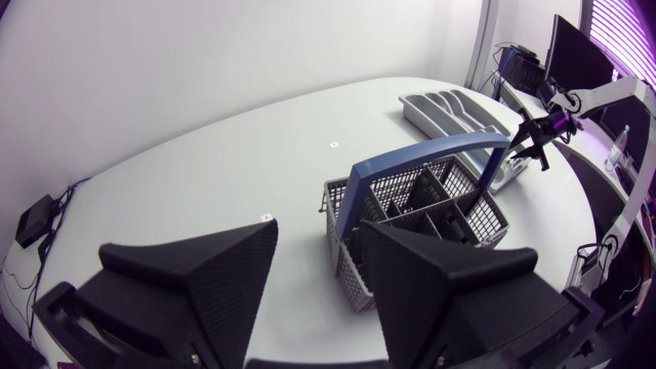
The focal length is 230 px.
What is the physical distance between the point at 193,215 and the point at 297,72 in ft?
1.672

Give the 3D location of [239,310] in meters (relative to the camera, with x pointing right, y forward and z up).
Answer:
(-0.027, 0.066, -0.049)

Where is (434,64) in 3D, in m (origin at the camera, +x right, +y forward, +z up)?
(0.568, 0.958, 0.507)

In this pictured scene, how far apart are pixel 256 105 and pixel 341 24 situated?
0.373 m

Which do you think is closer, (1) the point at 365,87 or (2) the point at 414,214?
(2) the point at 414,214

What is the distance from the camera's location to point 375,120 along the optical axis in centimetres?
60.6

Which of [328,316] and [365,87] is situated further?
[365,87]

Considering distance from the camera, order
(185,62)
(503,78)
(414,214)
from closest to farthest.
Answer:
(414,214) → (185,62) → (503,78)

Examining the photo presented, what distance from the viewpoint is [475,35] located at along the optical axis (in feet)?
3.178

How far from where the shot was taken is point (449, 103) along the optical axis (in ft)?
2.119

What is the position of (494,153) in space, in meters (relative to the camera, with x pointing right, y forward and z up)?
(0.223, 0.232, 0.018)

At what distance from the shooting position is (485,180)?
0.848 ft

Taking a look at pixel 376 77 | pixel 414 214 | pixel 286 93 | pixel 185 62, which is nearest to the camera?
pixel 414 214

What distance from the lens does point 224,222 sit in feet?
1.239

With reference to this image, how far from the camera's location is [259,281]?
88mm

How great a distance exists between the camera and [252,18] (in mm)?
500

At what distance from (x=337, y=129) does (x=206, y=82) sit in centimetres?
37.6

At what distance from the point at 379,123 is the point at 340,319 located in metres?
0.478

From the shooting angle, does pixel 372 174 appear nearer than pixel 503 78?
Yes

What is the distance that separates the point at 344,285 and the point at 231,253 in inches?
10.17

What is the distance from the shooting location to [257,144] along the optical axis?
0.536 metres

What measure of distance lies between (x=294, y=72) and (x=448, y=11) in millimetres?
822

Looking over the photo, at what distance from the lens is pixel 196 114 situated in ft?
1.916
